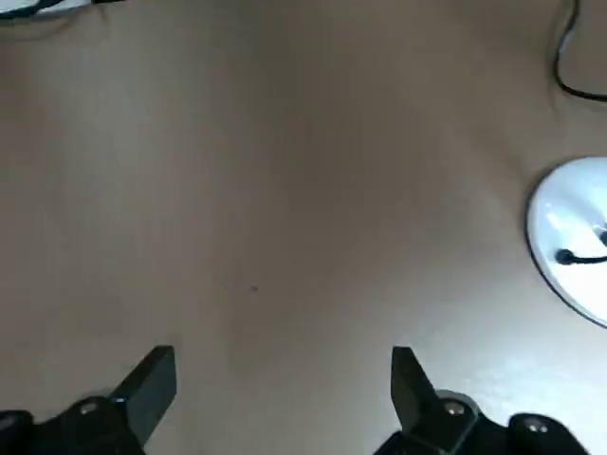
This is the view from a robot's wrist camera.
(1) Which one is closer up, the spot at pixel (x=293, y=440) or the spot at pixel (x=376, y=143)? Answer in a sentence.
Solution: Comparing the spot at pixel (x=293, y=440) and the spot at pixel (x=376, y=143), the smaller distance from the camera belongs to the spot at pixel (x=293, y=440).
(2) what is distance between the spot at pixel (x=346, y=52) and the spot at pixel (x=293, y=440)
No need to be exact. Answer in a sentence.
Solution: Measured in 3D, the distance from the spot at pixel (x=346, y=52) to the spot at pixel (x=293, y=440) is 32 cm.
(3) From the spot at pixel (x=376, y=143), how far is the spot at pixel (x=499, y=236)? No need to be exact. Answer in a sentence.
Solution: The spot at pixel (x=499, y=236) lies at a distance from the spot at pixel (x=376, y=143) of about 12 cm.
(4) What's the length of the vector from the spot at pixel (x=79, y=219) to the spot at pixel (x=198, y=21)? No need to be exact. Answer in a sentence.
Solution: Between the spot at pixel (x=79, y=219) and the spot at pixel (x=198, y=21), the distance is 21 cm.
(5) please estimate depth for the spot at pixel (x=198, y=21)
No need to be exact. Answer in a sentence.
Solution: In camera coordinates, the spot at pixel (x=198, y=21) has a depth of 34 cm.
(6) Estimate how far from the lens the spot at pixel (x=499, y=236) is. No need to be exact. Answer in a sentence.
Solution: The distance from the camera to the spot at pixel (x=499, y=236) is 28 cm.
(7) Along the viewing direction, how far away is the spot at pixel (x=346, y=52)? No need to be exact. Answer in a sentence.
Solution: Relative to the camera, the spot at pixel (x=346, y=52) sits at a depth of 34 cm.
